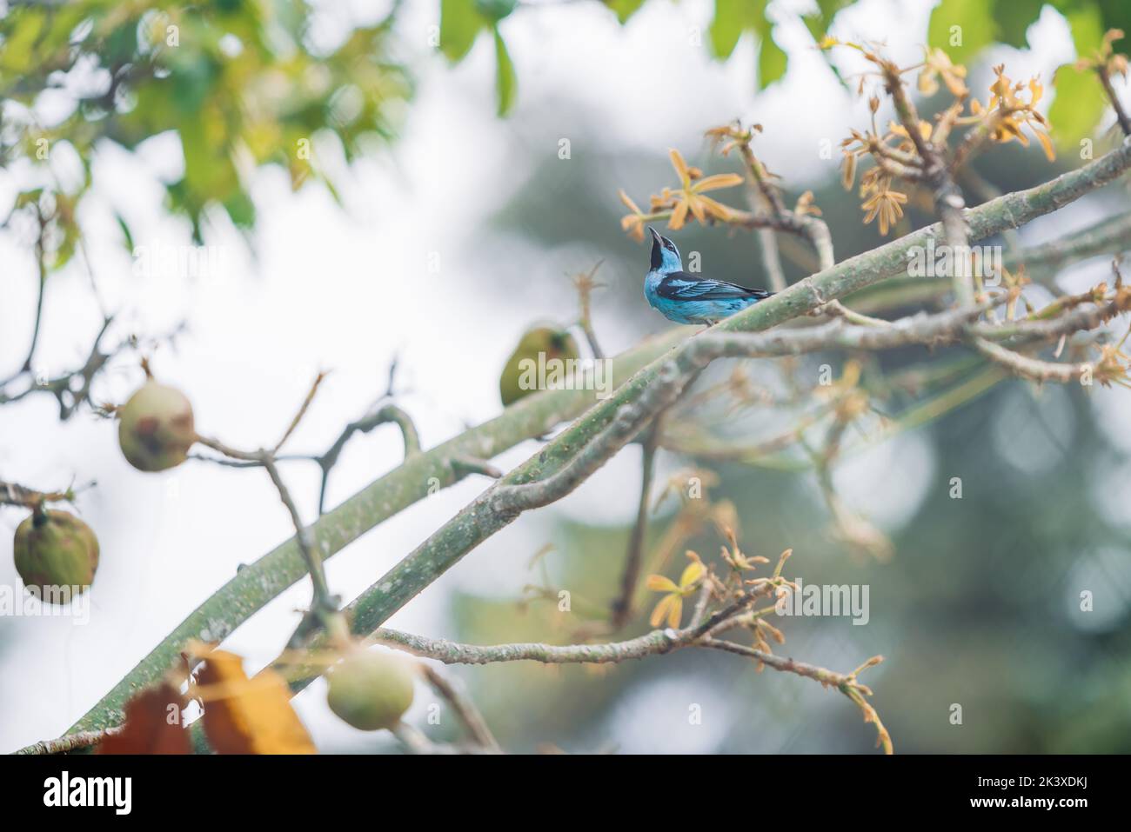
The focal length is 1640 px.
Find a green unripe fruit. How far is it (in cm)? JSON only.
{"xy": [370, 689], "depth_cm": 96.5}
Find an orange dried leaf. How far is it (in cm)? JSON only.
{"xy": [249, 710], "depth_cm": 91.1}
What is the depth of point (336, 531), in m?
1.330
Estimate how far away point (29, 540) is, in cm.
141.0
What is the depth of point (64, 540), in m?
1.408
